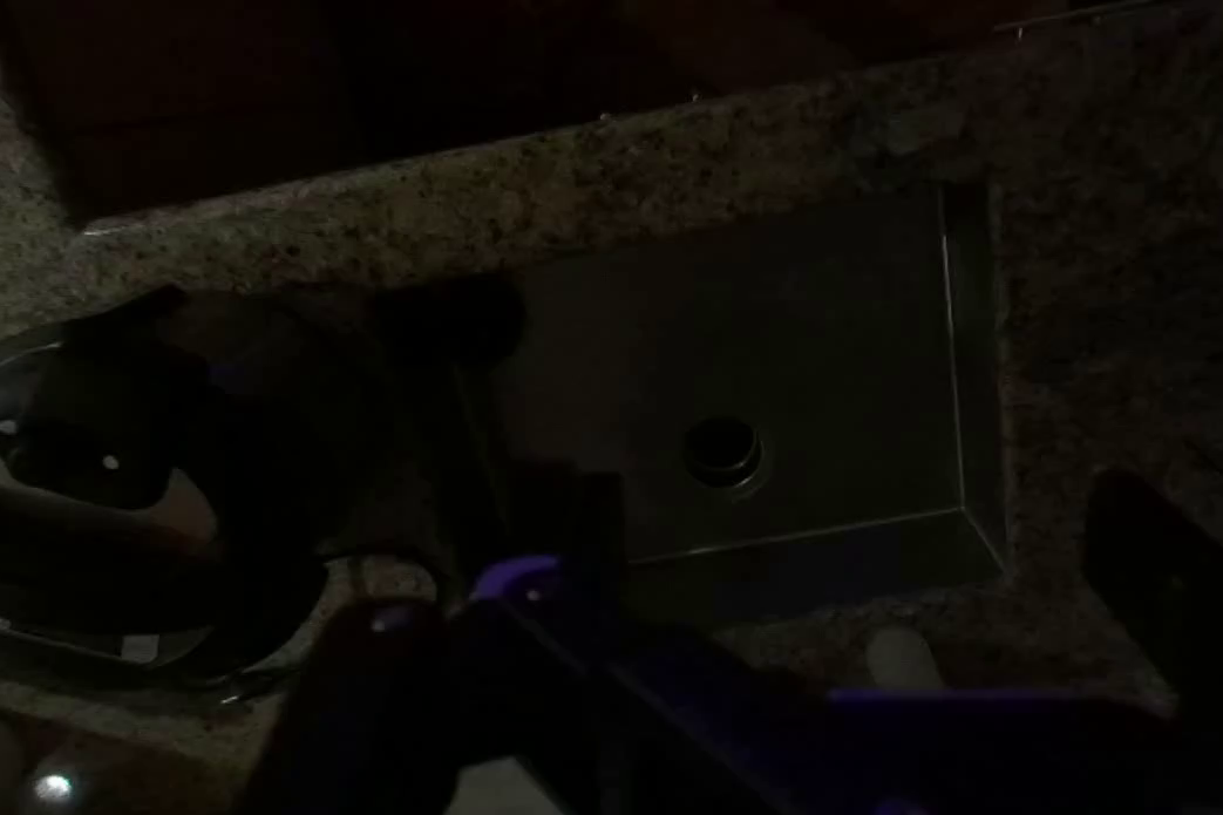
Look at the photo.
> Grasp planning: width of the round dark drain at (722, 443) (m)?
0.086m.
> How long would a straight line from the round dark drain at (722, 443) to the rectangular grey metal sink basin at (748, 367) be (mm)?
102mm.
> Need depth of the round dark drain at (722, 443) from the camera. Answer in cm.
95.2cm.
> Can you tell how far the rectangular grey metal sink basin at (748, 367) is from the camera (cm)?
89.6cm.
